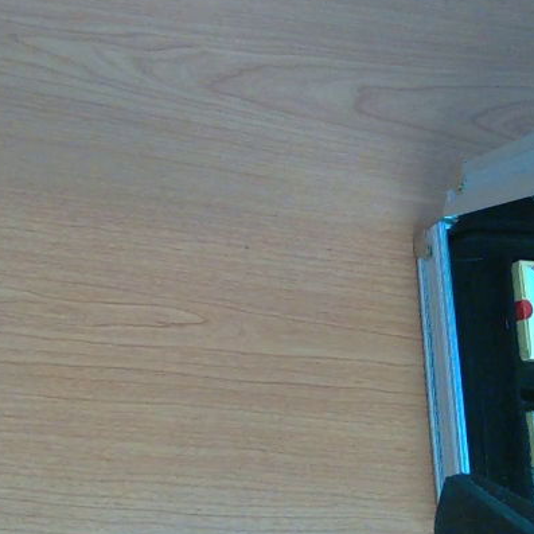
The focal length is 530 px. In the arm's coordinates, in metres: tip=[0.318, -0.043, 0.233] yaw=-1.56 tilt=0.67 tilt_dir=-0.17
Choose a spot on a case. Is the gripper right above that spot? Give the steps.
Case: pixel (510, 218)
Spot straight below the gripper: (142, 456)
Gap right in the image ≈ 0.227 m
Gap up in the image ≈ 0.146 m
Image right, in the arm's axes = (cos(yaw), sin(yaw)) = (cos(-1.56), sin(-1.56)) = (0.011, -1.000)
Image up, in the arm's axes = (-sin(yaw), cos(yaw)) = (1.000, 0.011)
Move = gap right × image right + gap up × image up = 0.227 × (0.011, -1.000) + 0.146 × (1.000, 0.011) = (0.148, -0.225) m
Goal = tip + move = (0.318, -0.043) + (0.148, -0.225) = (0.466, -0.268) m
Distance to move = √(0.148² + (-0.225)²) = 0.269 m
Lined up (within 0.02 m)? 0.269 ≥ 0.02, so no
